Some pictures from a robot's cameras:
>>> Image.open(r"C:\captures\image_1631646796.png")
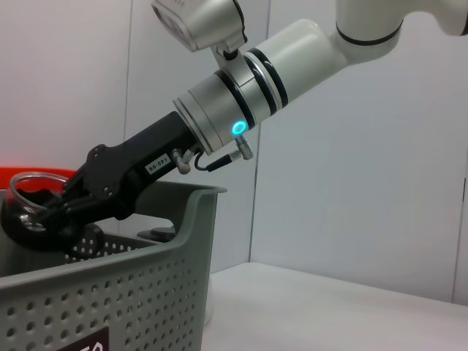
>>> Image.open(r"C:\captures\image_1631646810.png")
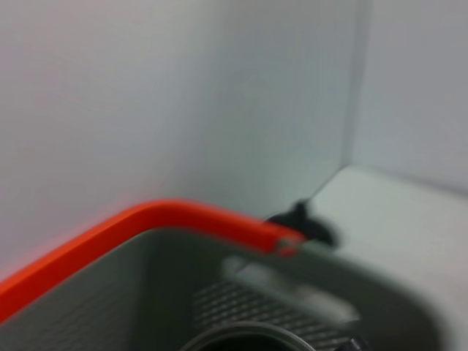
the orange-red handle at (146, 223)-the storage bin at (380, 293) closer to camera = the storage bin
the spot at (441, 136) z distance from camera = 71.8 centimetres
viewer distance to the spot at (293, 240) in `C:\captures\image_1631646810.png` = 36.4 centimetres
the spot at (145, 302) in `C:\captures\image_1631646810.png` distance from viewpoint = 41.5 centimetres
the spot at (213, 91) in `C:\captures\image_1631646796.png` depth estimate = 40.1 centimetres
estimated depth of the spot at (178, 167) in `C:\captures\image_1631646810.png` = 43.2 centimetres
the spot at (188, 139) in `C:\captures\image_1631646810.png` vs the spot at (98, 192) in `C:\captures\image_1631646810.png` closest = the spot at (98, 192) in `C:\captures\image_1631646810.png`
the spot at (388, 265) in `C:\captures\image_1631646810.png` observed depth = 62.0 centimetres
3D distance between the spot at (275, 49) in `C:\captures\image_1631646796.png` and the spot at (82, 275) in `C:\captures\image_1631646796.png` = 27.0 centimetres
